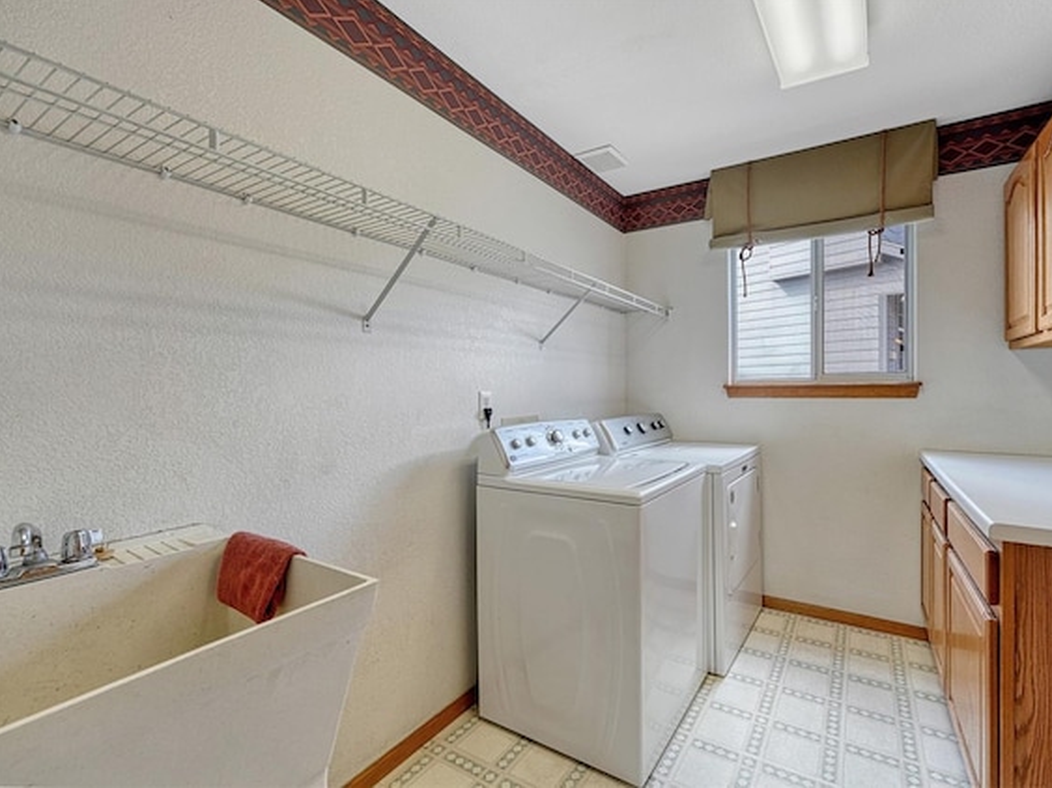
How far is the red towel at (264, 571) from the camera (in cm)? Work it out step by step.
Edges: (279, 540), (244, 616)
True size ≈ 16.7 cm
Size in the image = sqrt((279 - 244)^2 + (616 - 540)^2) = 84 px
Focal length ≈ 480 px
Depth = focal length * true size / size in the image = 480 * 16.7 / 84 = 95.4 cm
